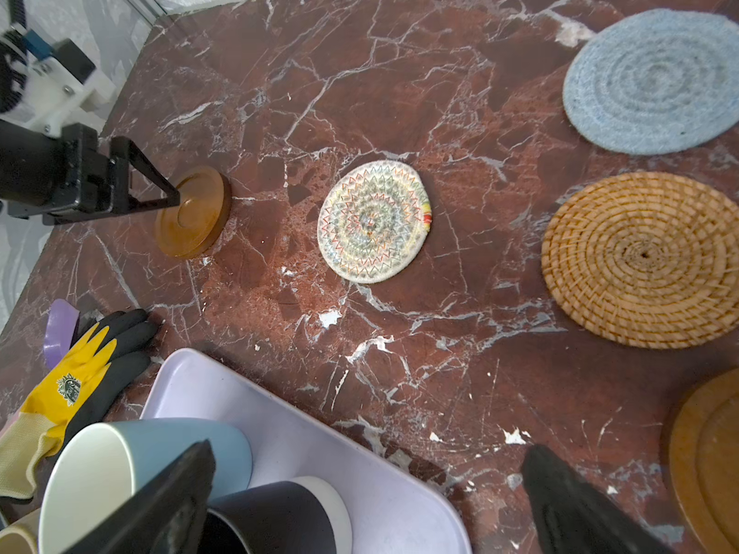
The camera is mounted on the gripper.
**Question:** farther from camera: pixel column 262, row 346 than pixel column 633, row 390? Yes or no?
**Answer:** yes

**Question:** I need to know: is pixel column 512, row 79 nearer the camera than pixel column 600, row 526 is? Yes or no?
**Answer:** no

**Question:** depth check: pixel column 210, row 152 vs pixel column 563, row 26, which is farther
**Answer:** pixel column 210, row 152

